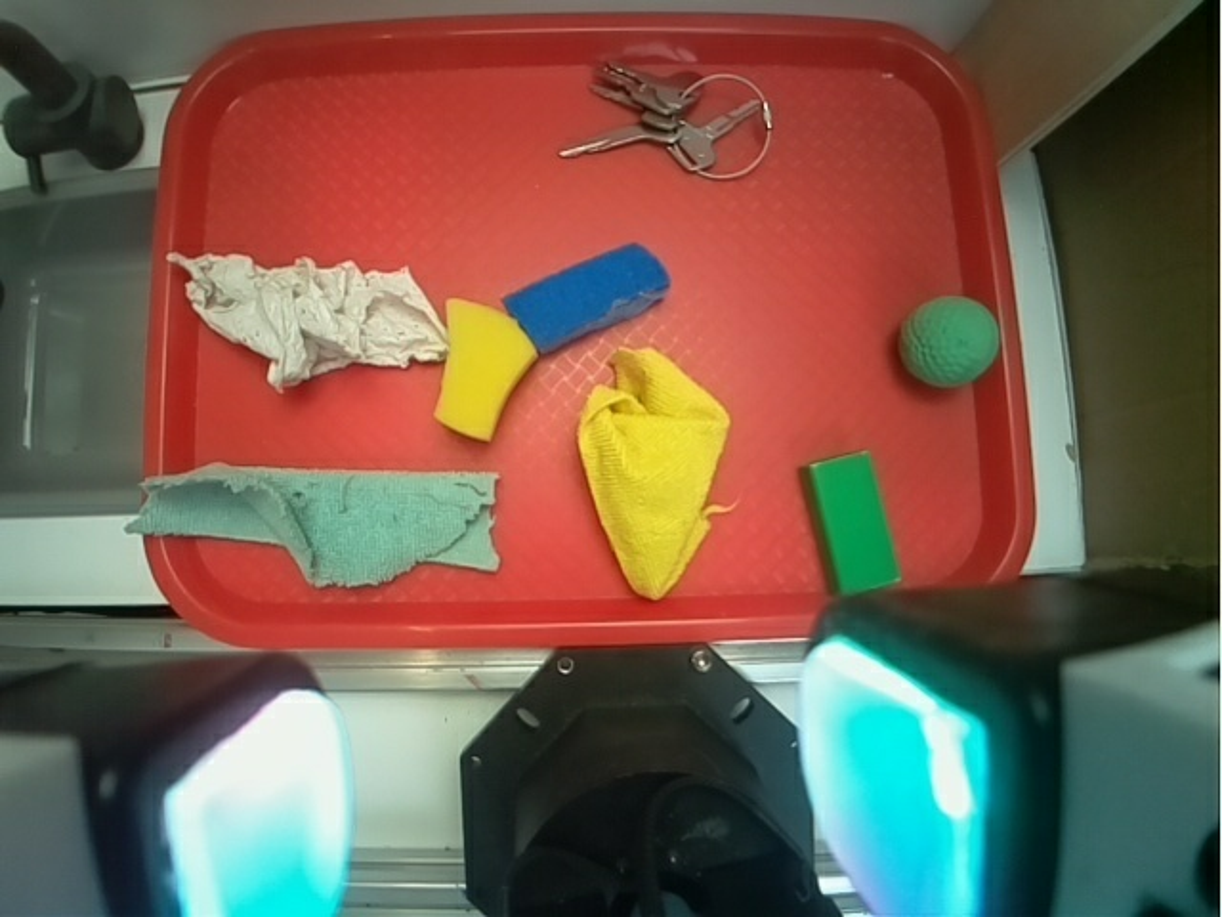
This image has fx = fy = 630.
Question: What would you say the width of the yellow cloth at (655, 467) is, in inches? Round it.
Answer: Roughly 2in.

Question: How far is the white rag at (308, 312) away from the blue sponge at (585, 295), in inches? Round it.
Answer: Roughly 5in.

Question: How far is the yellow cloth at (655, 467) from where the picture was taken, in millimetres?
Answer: Roughly 256mm.

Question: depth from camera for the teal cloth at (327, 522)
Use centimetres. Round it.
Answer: Roughly 28cm.

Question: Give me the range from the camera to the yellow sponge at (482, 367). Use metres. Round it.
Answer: Roughly 0.28m.

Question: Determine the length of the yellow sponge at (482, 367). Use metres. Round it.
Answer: Roughly 0.06m.

